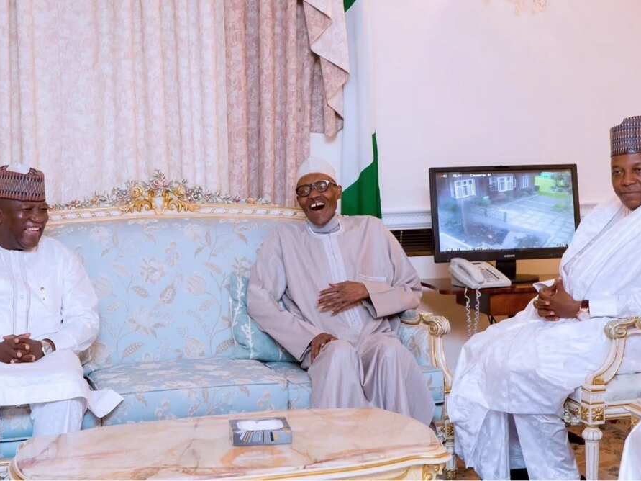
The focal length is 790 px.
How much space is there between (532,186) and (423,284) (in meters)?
0.92

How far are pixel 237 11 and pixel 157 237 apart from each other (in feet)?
4.70

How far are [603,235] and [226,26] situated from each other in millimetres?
2387

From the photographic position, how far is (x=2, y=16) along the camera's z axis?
405 centimetres

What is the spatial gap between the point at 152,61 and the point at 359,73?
49.1 inches

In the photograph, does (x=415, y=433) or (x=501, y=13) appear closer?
(x=415, y=433)

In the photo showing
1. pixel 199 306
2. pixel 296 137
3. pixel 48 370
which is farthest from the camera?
pixel 296 137

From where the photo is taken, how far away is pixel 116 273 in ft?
12.7

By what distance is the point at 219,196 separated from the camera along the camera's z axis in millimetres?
4225

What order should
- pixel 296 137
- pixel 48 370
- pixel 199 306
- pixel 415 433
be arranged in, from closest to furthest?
1. pixel 415 433
2. pixel 48 370
3. pixel 199 306
4. pixel 296 137

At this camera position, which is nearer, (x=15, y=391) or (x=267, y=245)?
(x=15, y=391)

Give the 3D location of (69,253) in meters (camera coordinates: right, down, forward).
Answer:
(-1.14, 0.06, 3.58)

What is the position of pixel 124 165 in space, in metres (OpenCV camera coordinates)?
(-1.08, -0.42, 4.36)

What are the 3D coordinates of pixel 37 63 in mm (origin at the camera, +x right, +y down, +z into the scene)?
(-1500, -937, 4163)

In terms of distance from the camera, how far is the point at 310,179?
4.07 m

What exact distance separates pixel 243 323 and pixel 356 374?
2.39ft

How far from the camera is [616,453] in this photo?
4.24m

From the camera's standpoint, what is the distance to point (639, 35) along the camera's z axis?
5549mm

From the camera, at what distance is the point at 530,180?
189 inches

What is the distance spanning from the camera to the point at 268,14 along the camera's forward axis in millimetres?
4567

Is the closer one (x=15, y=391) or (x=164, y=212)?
(x=15, y=391)

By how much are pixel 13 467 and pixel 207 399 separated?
1.16 metres

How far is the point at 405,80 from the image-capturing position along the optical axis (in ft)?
16.8
